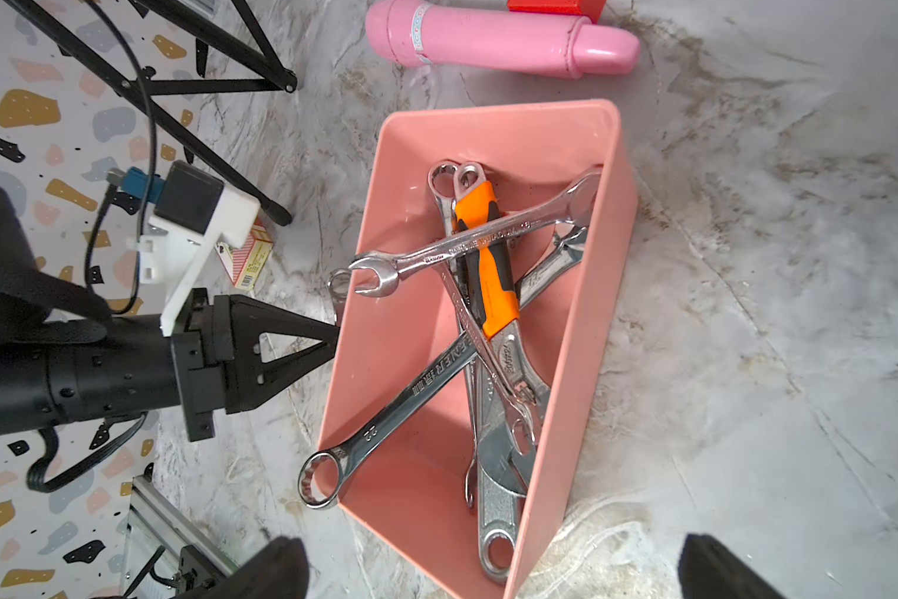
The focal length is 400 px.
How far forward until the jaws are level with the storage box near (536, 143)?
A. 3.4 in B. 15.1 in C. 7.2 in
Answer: C. 7.2 in
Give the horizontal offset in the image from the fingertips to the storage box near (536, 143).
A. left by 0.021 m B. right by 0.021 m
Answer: B. right by 0.021 m
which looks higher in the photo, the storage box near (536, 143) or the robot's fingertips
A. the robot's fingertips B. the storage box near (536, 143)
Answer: B. the storage box near (536, 143)
